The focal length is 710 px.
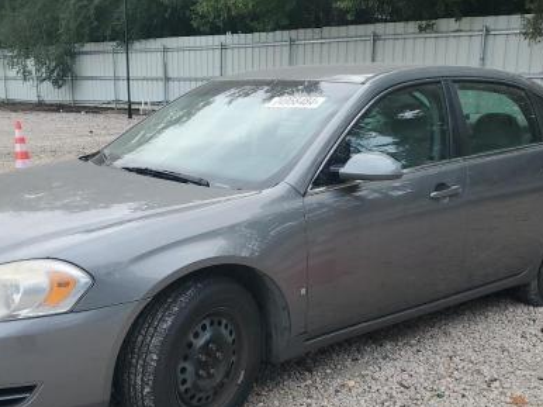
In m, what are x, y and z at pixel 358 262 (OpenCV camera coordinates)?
(0.43, 0.30, 3.56)

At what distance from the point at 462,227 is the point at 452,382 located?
0.88m

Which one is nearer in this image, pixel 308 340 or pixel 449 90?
pixel 308 340

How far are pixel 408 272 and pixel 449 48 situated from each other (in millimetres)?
13704

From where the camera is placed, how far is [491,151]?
4.34m

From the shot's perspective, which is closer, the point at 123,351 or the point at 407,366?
the point at 123,351

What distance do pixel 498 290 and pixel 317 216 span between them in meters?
1.83

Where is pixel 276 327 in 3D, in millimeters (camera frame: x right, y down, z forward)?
(23, 581, 3313)

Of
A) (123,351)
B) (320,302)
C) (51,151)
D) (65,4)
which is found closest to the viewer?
(123,351)

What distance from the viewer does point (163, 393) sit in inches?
113

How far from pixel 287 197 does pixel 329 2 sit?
1755 centimetres

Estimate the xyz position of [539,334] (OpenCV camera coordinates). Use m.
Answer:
(1.66, 0.81, 4.45)

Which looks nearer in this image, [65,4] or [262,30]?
[262,30]

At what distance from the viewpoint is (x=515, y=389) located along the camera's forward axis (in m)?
3.72

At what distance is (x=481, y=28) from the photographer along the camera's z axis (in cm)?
1603

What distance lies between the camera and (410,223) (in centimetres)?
380

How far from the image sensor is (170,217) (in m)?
3.01

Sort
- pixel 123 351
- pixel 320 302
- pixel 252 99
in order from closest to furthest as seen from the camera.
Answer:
pixel 123 351
pixel 320 302
pixel 252 99

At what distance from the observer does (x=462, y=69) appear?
4.40m

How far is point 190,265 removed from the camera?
2.91m

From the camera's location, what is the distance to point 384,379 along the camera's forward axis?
3.78 metres

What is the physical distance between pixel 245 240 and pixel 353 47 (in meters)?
16.0

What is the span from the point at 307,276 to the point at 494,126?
71.3 inches
